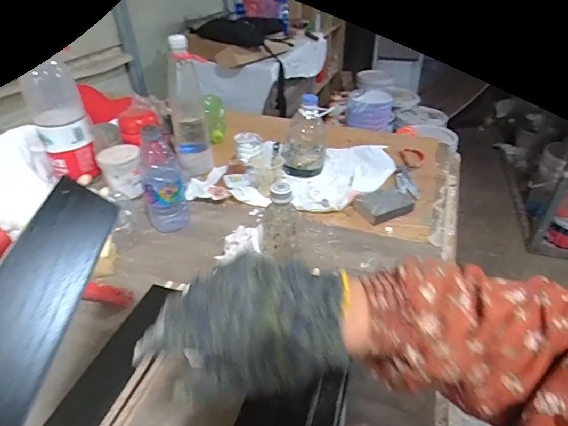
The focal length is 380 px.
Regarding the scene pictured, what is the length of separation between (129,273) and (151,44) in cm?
121.3

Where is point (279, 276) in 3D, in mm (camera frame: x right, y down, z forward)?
(-3, 42, 247)

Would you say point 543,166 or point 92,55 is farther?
point 543,166

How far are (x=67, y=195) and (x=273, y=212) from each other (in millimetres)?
271

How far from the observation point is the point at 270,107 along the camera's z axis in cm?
173.8

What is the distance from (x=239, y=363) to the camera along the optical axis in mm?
235

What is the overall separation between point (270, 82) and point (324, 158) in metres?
0.77

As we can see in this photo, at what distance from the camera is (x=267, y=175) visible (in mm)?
766

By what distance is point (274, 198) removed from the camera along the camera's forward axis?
51.1 centimetres

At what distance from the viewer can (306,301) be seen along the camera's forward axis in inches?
9.64

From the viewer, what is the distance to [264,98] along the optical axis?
157.9 centimetres

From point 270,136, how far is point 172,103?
12.08 inches

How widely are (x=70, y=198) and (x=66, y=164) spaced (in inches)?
18.70

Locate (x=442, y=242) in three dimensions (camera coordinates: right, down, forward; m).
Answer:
(0.280, 0.052, 0.667)

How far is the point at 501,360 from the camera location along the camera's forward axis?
0.25 m

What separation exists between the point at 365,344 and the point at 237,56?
1444 mm

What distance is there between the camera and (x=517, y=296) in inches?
9.75

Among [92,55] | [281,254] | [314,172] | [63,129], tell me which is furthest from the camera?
[92,55]

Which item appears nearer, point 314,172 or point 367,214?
point 367,214

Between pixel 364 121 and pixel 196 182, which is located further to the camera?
pixel 364 121

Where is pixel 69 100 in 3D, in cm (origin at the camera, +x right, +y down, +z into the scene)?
(-38.8, -20.4, 68.2)

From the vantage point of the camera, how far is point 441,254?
64.5cm

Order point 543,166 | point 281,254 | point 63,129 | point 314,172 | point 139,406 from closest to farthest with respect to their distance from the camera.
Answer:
point 139,406 → point 281,254 → point 63,129 → point 314,172 → point 543,166
